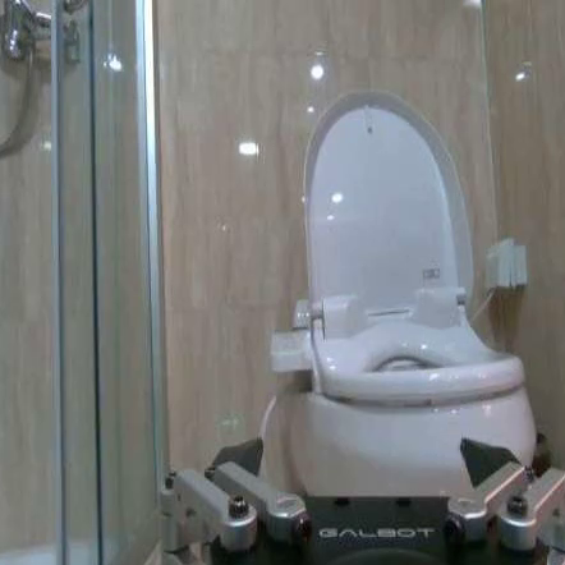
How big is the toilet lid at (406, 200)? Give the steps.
True span: about 39.0 cm
Edge pixels: (306, 205), (463, 198)
Span in pixels = sqrt((463 - 306)^2 + (205 - 198)^2) = 157 px
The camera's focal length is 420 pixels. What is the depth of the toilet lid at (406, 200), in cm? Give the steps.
Depth = focal length * true span / span in pixels = 420 * 39.0 / 157 = 104.3 cm
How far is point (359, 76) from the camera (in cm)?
133.9
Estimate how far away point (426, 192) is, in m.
1.059
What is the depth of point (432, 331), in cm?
95.0
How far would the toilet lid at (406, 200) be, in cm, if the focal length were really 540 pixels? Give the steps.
Depth = focal length * true span / span in pixels = 540 * 39.0 / 157 = 134.1 cm
